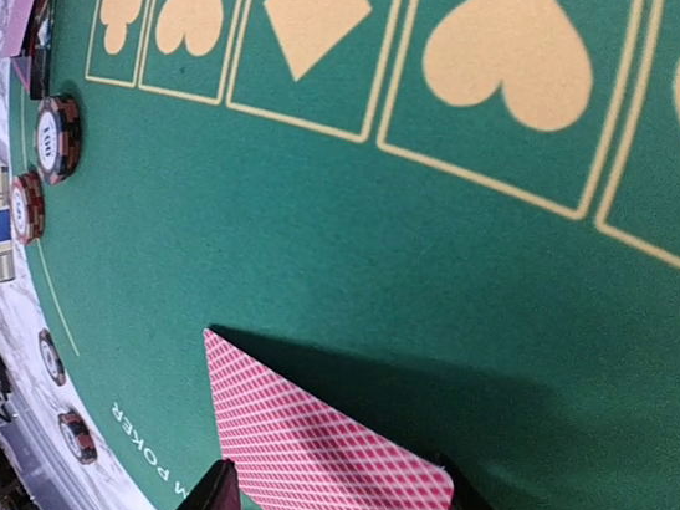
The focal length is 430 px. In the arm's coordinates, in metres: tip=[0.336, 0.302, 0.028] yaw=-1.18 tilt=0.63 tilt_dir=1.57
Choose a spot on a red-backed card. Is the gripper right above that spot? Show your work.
Red-backed card: at (364, 501)
Where the gripper would land: (344, 468)
Error right in the picture ≈ 0.006 m
Error up in the picture ≈ -0.008 m
Picture right, in the arm's axes = (cos(yaw), sin(yaw)) = (cos(-1.18), sin(-1.18)) = (0.381, -0.925)
Picture up, in the arm's axes = (-sin(yaw), cos(yaw)) = (0.925, 0.381)
Move = error right × picture right + error up × picture up = 0.006 × (0.381, -0.925) + (-0.008) × (0.925, 0.381) = (-0.005, -0.009) m
New position = tip + move = (0.336, 0.302) + (-0.005, -0.009) = (0.331, 0.293) m
Distance to move = √((-0.005)² + (-0.009)²) = 0.010 m
Lined up (within 0.02 m)? 0.010 < 0.02, so yes
